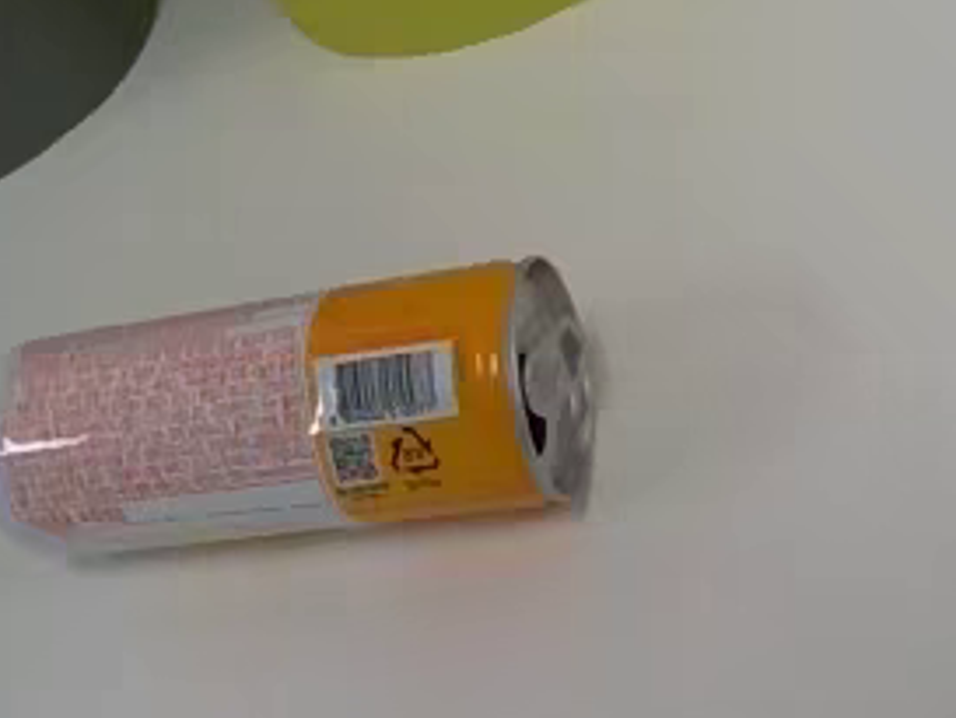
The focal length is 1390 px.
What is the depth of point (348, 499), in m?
0.29
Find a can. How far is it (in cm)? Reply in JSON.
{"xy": [292, 411], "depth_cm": 28.3}
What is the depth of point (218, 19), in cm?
51.0
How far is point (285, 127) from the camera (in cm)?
44.4
